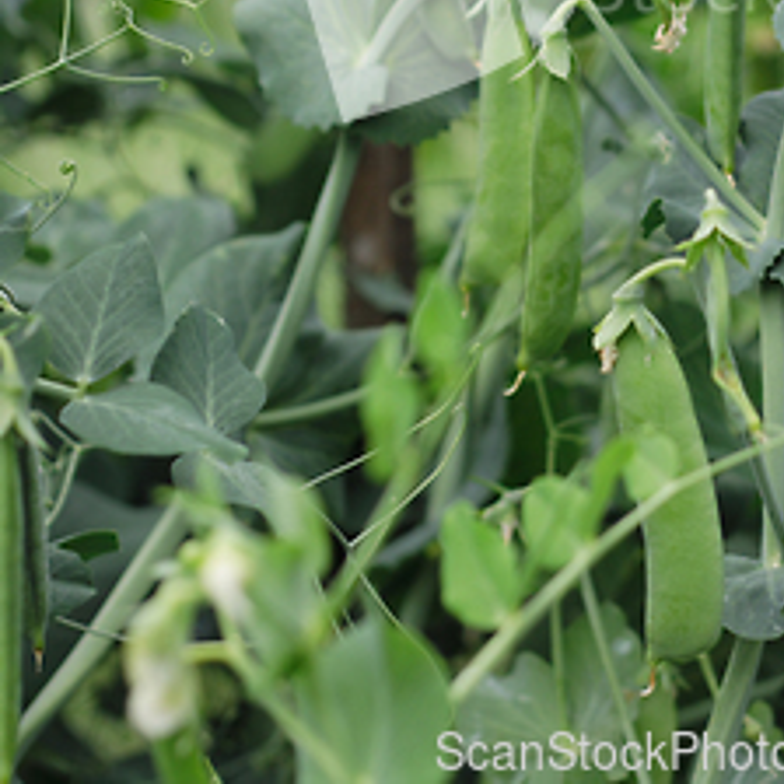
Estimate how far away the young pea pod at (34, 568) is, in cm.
166.6
